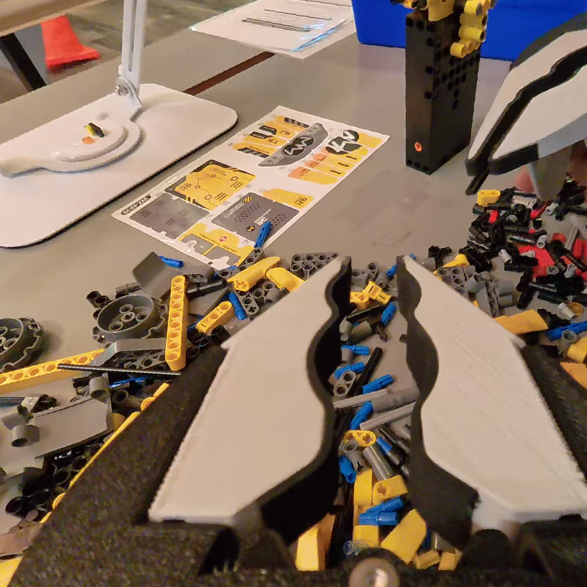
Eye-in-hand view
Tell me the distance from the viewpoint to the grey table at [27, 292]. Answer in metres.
The camera is 0.321 metres from the grey table at [27, 292].
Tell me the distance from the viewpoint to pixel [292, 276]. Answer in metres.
The camera is 0.268 metres from pixel [292, 276].
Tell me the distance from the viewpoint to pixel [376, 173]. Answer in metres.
The camera is 0.341 metres from pixel [376, 173].
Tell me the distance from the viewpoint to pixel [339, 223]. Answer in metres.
The camera is 0.309 metres from pixel [339, 223].
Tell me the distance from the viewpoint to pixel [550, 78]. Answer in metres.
The camera is 0.149 metres from pixel [550, 78].
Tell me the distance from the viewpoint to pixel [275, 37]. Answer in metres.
The camera is 0.571 metres from pixel [275, 37].
